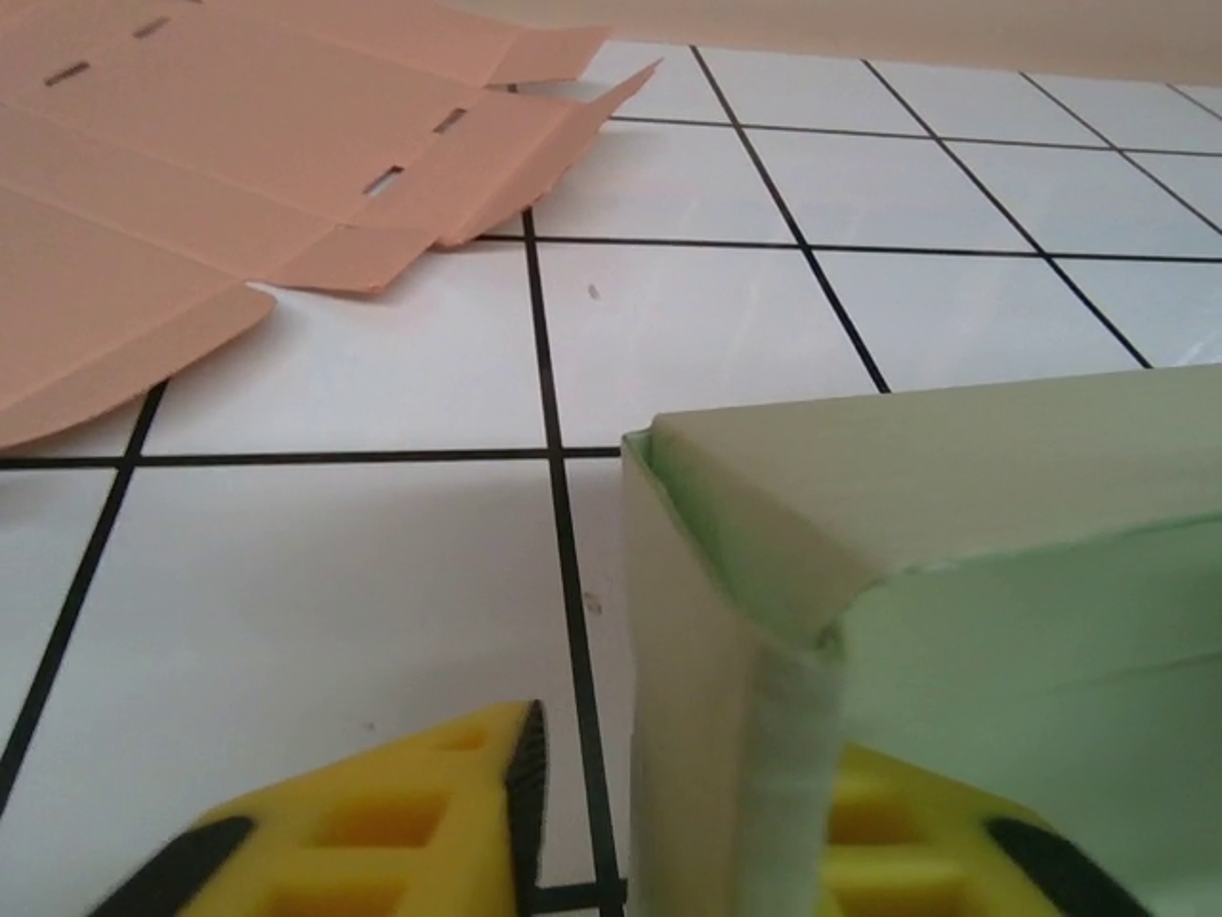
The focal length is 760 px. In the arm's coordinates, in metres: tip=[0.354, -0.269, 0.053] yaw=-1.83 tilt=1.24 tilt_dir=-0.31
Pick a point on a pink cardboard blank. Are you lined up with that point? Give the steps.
Pink cardboard blank: at (197, 151)
Going straight down, the gripper lands at: (578, 859)
Error right in the image ≈ -0.143 m
Error up in the image ≈ 0.225 m
Image right, in the arm's axes = (cos(yaw), sin(yaw)) = (cos(-1.83), sin(-1.83)) = (-0.256, -0.967)
Image up, in the arm's axes = (-sin(yaw), cos(yaw)) = (0.967, -0.256)
Move = error right * image right + error up * image up = -0.143 * (-0.256, -0.967) + 0.225 * (0.967, -0.256) = (0.254, 0.081) m
Target = tip + move = (0.354, -0.269) + (0.254, 0.081) = (0.608, -0.188) m
Distance to move = sqrt(0.254^2 + 0.081^2) = 0.267 m
Lined up (within 0.02 m)? 0.267 >= 0.02, so no
